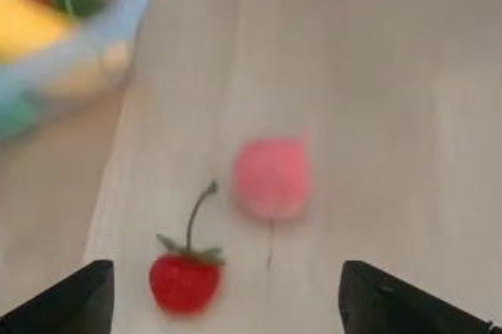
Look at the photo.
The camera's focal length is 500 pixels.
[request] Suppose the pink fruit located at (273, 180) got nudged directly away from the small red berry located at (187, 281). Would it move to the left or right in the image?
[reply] Right
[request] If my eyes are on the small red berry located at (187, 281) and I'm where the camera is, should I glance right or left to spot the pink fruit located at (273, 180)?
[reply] Right
